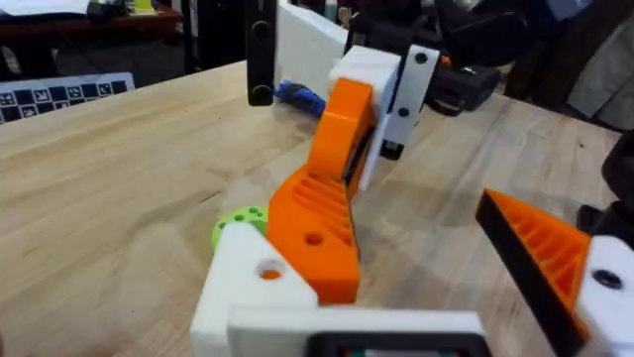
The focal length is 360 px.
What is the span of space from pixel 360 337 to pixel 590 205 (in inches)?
23.72

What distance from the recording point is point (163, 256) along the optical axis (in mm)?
355

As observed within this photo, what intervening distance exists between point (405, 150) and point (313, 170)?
0.456m

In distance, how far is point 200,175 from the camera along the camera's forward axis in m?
0.467

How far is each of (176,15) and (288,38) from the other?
140.4cm

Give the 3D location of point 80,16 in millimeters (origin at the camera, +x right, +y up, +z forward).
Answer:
(-784, 556, 1210)

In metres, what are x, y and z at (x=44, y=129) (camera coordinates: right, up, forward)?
(-0.377, 0.073, 0.503)

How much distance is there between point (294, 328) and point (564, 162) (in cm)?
71.3

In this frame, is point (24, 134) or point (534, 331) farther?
point (24, 134)

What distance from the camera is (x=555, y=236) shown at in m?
0.128

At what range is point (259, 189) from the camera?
458mm

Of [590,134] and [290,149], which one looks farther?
[590,134]

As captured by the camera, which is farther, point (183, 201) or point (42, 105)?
point (42, 105)

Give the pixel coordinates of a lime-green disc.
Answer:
(216, 233)

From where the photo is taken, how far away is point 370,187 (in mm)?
494

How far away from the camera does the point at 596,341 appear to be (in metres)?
0.092

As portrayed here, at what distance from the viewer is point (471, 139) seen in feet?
2.165

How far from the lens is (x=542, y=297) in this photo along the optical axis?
0.118m
